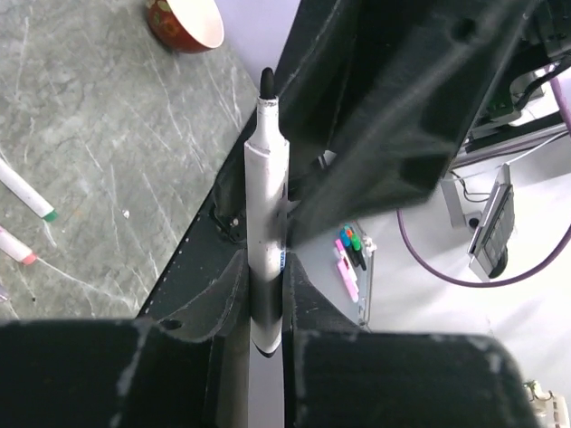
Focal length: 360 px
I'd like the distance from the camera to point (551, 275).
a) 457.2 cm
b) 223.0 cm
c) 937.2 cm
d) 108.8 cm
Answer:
d) 108.8 cm
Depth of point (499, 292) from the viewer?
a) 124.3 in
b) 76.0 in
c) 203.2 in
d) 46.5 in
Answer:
d) 46.5 in
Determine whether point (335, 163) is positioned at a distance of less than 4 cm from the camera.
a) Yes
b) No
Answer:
b) No
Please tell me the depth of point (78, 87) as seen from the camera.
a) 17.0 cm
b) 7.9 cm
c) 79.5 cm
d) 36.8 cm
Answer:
d) 36.8 cm
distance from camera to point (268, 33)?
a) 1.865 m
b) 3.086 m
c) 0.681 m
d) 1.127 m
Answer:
c) 0.681 m
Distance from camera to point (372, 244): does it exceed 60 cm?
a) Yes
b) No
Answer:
a) Yes
